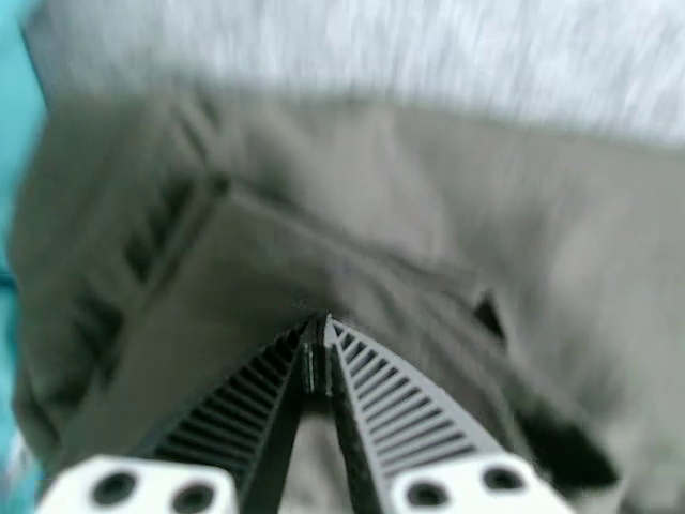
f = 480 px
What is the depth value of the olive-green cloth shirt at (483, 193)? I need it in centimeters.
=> 14.1 cm
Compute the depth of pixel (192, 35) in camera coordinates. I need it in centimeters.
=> 13.9 cm
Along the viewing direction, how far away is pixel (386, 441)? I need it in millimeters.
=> 84 mm
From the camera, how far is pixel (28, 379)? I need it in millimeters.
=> 123 mm
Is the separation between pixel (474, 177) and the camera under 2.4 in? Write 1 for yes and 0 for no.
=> 0
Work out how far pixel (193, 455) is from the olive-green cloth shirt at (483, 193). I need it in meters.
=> 0.103 m
